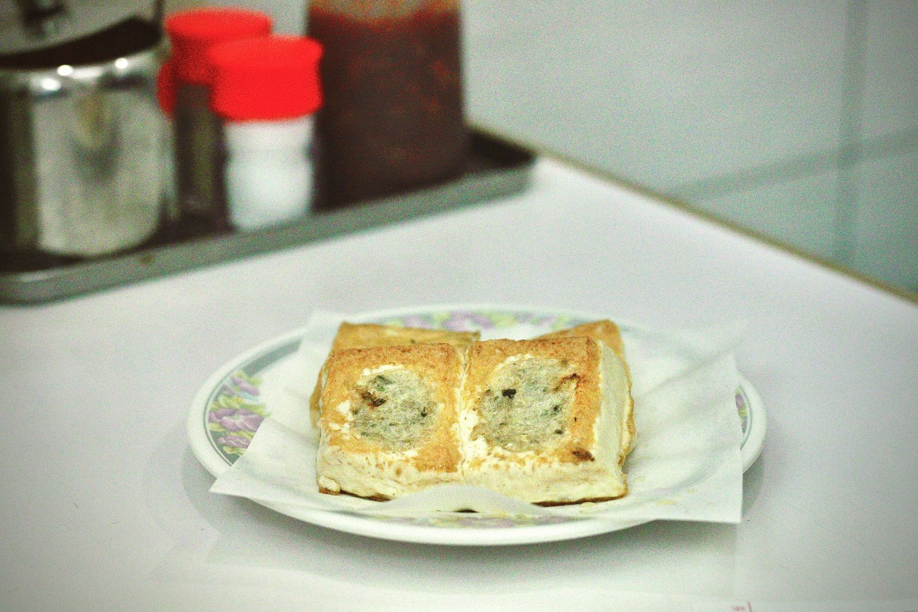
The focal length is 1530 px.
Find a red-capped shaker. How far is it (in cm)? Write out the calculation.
Position in the image: (195, 105)
Endpoints: (194, 226), (205, 8)
Apparent span = √((205 − 194)² + (226 − 8)²) = 218 px
Actual span ≈ 10.7 cm
Depth = focal length × actual span / apparent span = 1530 × 10.7 / 218 = 75.1 cm
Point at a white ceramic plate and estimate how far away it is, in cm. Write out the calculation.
Position in the image: (247, 410)
Endpoints: (192, 414), (757, 456)
Apparent span = √((757 − 192)² + (456 − 414)²) = 567 px
Actual span ≈ 18.9 cm
Depth = focal length × actual span / apparent span = 1530 × 18.9 / 567 = 51.0 cm
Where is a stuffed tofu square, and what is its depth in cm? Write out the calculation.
Position in the image: (546, 418)
Endpoints: (466, 374), (623, 460)
Apparent span = √((623 − 466)² + (460 − 374)²) = 179 px
Actual span ≈ 5.7 cm
Depth = focal length × actual span / apparent span = 1530 × 5.7 / 179 = 48.7 cm
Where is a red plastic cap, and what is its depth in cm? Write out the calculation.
Position in the image: (265, 78)
Endpoints: (210, 84), (318, 73)
Apparent span = √((318 − 210)² + (84 − 73)²) = 109 px
Actual span ≈ 4.8 cm
Depth = focal length × actual span / apparent span = 1530 × 4.8 / 109 = 67.4 cm
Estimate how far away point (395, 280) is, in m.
0.694
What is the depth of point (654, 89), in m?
1.009
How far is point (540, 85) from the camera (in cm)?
99.9
